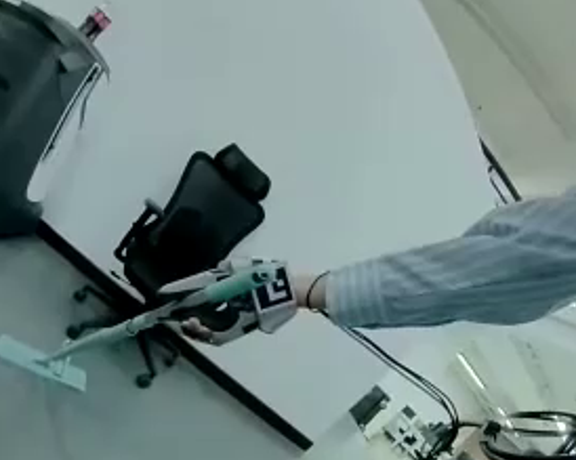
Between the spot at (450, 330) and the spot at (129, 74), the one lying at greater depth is the spot at (450, 330).
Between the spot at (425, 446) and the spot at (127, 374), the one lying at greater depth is the spot at (425, 446).
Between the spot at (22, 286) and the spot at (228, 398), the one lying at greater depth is the spot at (228, 398).
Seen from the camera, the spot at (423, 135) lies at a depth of 6.8 feet.
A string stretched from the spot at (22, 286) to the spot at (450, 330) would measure 20.0 feet.
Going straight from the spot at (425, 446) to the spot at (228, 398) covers 22.7 feet.
